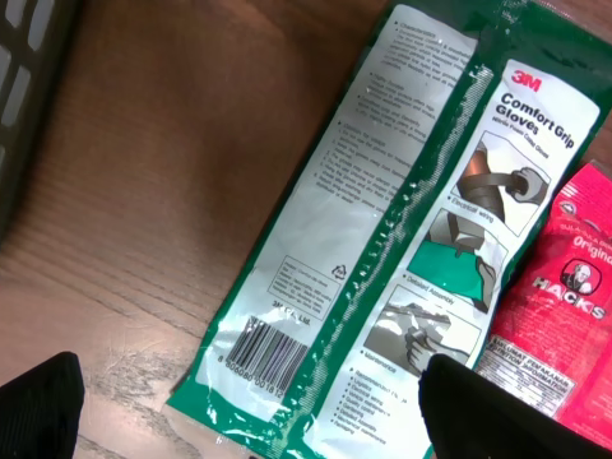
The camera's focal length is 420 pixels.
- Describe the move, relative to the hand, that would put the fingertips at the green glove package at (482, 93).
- right 13 cm, up 4 cm and forward 16 cm
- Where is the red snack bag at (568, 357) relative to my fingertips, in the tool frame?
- right 16 cm, down 8 cm and forward 9 cm
